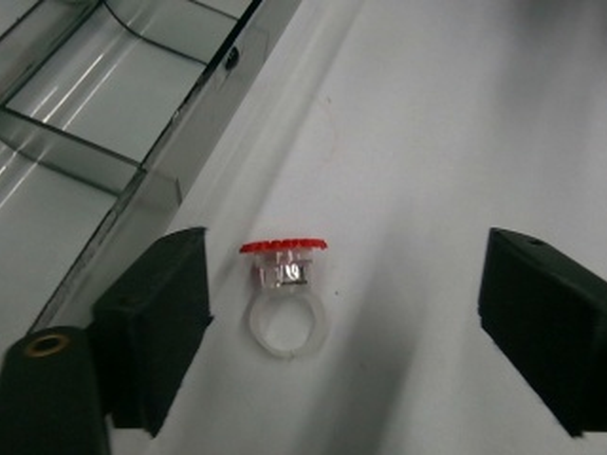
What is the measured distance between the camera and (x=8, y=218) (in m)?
0.119

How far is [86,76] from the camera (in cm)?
14.3

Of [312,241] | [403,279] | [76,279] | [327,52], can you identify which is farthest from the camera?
[327,52]

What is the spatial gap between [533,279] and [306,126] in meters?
0.098

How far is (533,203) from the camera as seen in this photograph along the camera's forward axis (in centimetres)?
15.6

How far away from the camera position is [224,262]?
0.127 metres

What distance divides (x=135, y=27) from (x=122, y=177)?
2.86 inches

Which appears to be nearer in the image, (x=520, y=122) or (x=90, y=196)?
(x=90, y=196)

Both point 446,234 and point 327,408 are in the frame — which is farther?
point 446,234

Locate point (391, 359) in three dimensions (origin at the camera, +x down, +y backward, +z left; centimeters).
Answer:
(4.0, -12.4, -2.7)

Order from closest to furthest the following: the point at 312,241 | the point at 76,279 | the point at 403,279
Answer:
the point at 76,279 → the point at 312,241 → the point at 403,279

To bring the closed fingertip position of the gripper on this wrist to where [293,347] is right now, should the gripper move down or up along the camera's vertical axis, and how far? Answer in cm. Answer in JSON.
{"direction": "down", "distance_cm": 2.8}

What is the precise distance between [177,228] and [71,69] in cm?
7.0

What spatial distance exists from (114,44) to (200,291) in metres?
0.112

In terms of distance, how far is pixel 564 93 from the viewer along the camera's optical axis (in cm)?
18.2

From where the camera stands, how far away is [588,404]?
6.6 cm

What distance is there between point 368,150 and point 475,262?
55 millimetres

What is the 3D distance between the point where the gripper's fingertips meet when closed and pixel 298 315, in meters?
0.025

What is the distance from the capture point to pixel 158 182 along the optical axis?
3.74 inches

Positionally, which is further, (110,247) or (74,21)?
(74,21)

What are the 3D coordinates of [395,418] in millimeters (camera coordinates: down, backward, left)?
(55, -117, -26)

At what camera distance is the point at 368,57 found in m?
0.171

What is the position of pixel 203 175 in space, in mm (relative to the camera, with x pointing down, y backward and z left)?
(-17, -138, 33)

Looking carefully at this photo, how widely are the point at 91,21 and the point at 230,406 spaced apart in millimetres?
141

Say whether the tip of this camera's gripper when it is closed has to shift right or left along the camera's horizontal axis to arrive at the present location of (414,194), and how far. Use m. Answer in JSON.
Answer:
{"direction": "right", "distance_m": 0.029}

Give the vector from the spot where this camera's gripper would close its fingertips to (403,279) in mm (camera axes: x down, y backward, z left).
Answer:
(10, -21, -21)

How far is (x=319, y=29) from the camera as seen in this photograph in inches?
6.82
